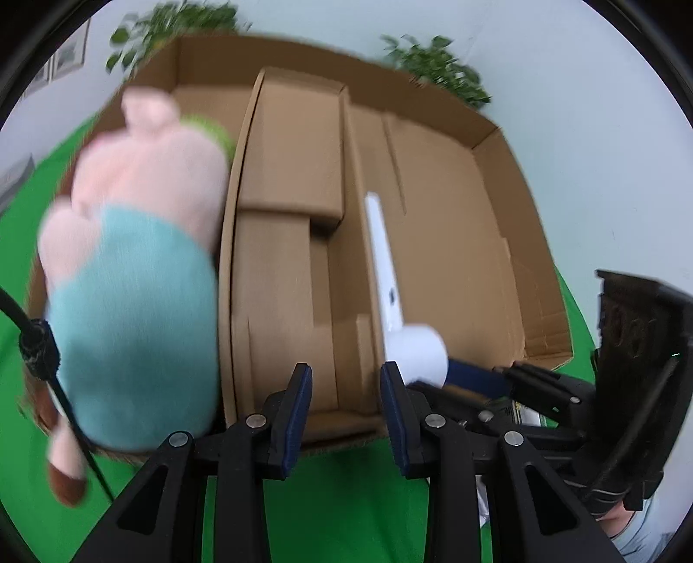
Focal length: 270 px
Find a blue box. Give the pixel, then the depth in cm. I can't find the blue box in this picture.
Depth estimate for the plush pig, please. 6.6 centimetres
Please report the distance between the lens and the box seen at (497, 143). 29.7 centimetres
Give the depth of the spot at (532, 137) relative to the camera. 54.7 centimetres
